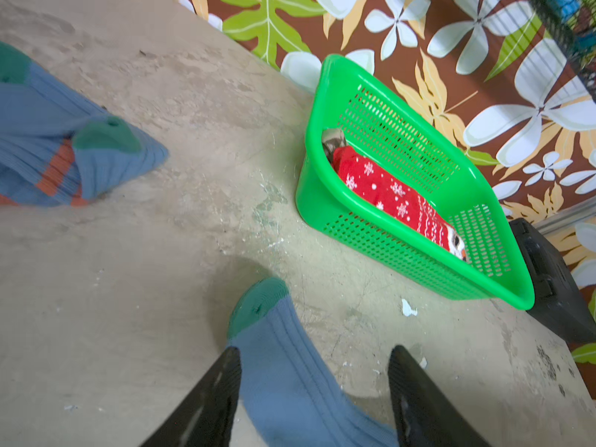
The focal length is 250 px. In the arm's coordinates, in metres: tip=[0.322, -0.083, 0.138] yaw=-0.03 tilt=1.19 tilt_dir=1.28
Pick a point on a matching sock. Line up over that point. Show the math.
Matching sock: pixel (41, 155)
Spot straight below the gripper: (221, 390)
Offset right in the image ≈ -0.154 m
Offset up in the image ≈ 0.115 m
Image right, in the arm's axes = (cos(yaw), sin(yaw)) = (cos(-0.03), sin(-0.03)) = (1.000, -0.030)
Image up, in the arm's axes = (-sin(yaw), cos(yaw)) = (0.030, 1.000)
Move = offset right * image right + offset up * image up = -0.154 * (1.000, -0.030) + 0.115 * (0.030, 1.000) = (-0.151, 0.120) m
Target = tip + move = (0.322, -0.083) + (-0.151, 0.120) = (0.171, 0.037) m
Length of the move = sqrt((-0.151)^2 + 0.120^2) = 0.193 m
Lined up before moving (within 0.02 m)? 0.193 >= 0.02, so no
